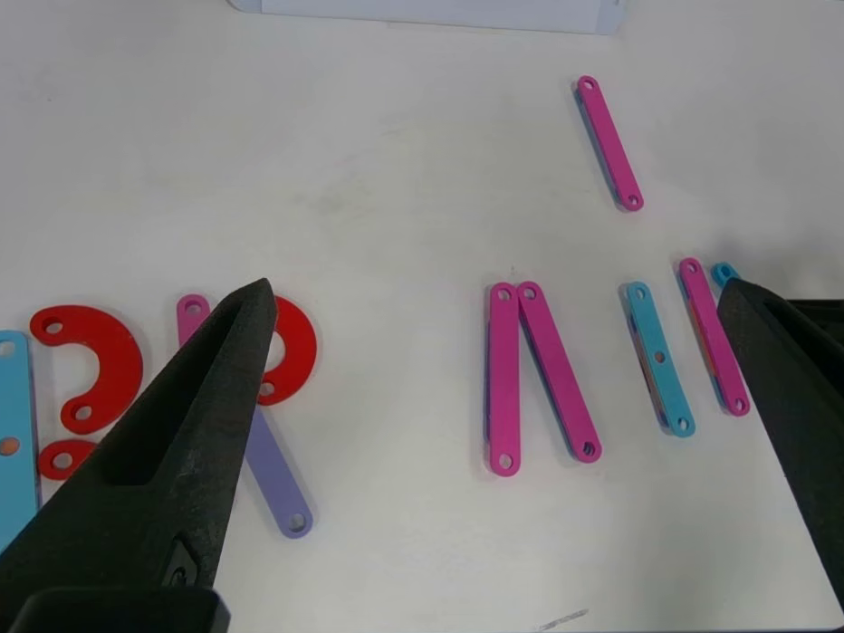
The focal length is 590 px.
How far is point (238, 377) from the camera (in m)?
0.10
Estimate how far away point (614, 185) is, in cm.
47.6
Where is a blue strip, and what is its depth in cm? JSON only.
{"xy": [5, 365], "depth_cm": 29.2}
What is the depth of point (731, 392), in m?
0.44
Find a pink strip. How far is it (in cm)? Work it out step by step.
Pixel: (694, 282)
Endpoints: (684, 259), (740, 414)
Size in pixels = sqrt((740 - 684)^2 + (414 - 259)^2) = 165 px
True size ≈ 12.8 cm
Depth = focal length * true size / size in pixels = 590 * 12.8 / 165 = 45.8 cm
